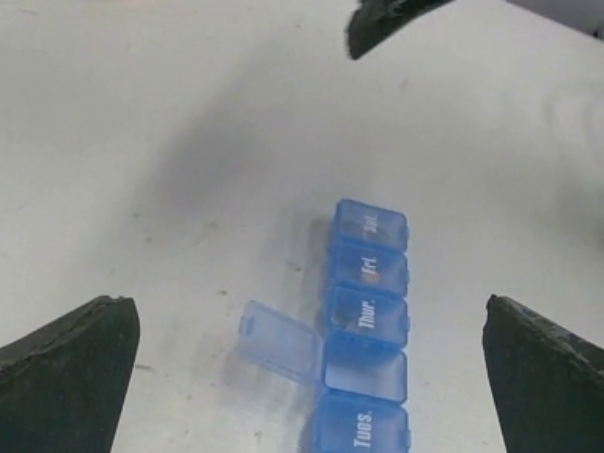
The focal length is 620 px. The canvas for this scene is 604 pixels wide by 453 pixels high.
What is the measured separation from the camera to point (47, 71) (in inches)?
14.65

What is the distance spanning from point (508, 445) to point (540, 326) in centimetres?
2.9

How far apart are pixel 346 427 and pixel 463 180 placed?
0.209 metres

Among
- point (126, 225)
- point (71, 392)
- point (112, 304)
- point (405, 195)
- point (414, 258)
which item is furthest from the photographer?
point (405, 195)

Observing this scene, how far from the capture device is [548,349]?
10.7 centimetres

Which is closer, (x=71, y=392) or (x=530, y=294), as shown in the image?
(x=71, y=392)

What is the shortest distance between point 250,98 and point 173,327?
17.8 cm

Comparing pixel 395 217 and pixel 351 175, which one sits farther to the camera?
pixel 351 175

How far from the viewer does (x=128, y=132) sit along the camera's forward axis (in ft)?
1.168

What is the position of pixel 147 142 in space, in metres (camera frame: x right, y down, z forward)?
(-0.089, -0.048, 0.355)

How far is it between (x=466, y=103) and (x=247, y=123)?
0.176 metres

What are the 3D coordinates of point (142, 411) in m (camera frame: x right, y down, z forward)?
(-0.067, 0.077, 0.256)

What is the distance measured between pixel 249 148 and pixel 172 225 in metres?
0.077

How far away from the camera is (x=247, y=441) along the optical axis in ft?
0.848

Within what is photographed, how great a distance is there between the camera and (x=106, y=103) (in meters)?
0.367

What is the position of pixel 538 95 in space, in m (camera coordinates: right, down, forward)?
(0.190, -0.105, 0.493)

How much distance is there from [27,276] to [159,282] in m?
0.060

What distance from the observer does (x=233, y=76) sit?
0.413 meters

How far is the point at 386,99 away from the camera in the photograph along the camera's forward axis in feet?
1.436

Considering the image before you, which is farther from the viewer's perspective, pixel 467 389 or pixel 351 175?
pixel 351 175

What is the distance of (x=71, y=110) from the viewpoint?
356 millimetres

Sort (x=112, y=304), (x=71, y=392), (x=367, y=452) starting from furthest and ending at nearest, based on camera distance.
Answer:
(x=367, y=452), (x=112, y=304), (x=71, y=392)

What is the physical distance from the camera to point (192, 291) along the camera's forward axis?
0.981 ft
